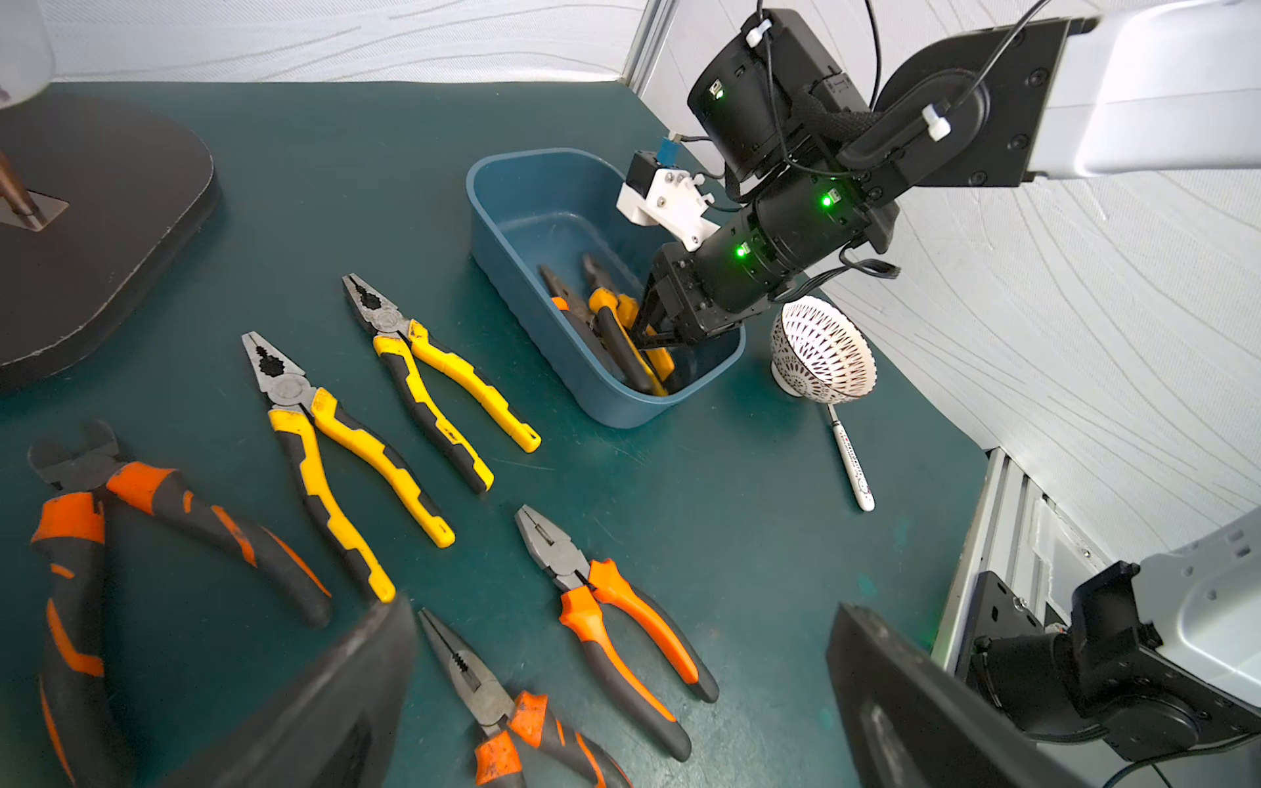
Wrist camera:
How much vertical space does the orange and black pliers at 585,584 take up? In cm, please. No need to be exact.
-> 2cm
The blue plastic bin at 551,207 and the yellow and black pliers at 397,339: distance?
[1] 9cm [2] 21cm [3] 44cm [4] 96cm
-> 2
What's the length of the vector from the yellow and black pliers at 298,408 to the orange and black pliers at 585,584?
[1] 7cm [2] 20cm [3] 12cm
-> 2
